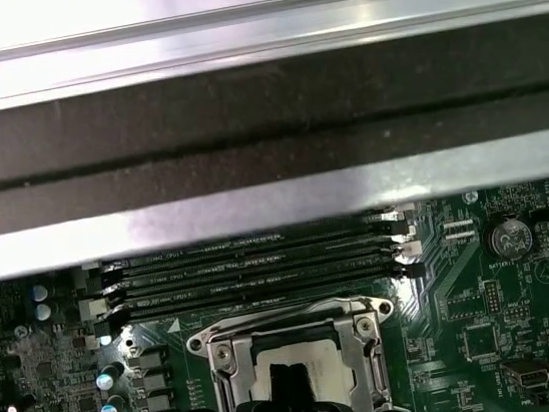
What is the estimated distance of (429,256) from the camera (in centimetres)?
19.8

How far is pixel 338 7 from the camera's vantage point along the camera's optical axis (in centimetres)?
22.0

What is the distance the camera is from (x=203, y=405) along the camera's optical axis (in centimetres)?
18.9

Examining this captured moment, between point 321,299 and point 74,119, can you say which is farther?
point 321,299

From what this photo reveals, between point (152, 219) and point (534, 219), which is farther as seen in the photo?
point (534, 219)

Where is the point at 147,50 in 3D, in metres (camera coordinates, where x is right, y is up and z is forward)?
(-0.068, 0.084, 0.213)

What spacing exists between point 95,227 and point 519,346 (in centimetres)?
22.2

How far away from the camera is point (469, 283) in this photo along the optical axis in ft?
0.65

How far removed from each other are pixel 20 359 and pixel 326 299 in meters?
0.15

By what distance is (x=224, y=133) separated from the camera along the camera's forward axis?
44mm

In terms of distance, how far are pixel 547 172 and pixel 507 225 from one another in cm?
16.8

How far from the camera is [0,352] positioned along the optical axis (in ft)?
0.61

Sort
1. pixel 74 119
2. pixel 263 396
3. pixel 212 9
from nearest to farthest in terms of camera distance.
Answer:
pixel 74 119
pixel 263 396
pixel 212 9

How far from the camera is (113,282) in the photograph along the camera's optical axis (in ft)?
0.59

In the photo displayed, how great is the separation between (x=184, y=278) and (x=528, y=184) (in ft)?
0.58

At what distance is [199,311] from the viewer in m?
0.19

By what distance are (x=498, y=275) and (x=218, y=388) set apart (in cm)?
14.9

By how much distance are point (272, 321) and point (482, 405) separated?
0.377 feet

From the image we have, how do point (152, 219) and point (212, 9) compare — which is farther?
point (212, 9)

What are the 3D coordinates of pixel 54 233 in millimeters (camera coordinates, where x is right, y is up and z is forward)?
(-25, -3, 44)

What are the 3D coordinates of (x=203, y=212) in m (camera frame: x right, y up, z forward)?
(-0.008, -0.001, 0.045)

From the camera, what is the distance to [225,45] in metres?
0.22

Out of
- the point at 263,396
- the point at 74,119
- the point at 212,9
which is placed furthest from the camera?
the point at 212,9
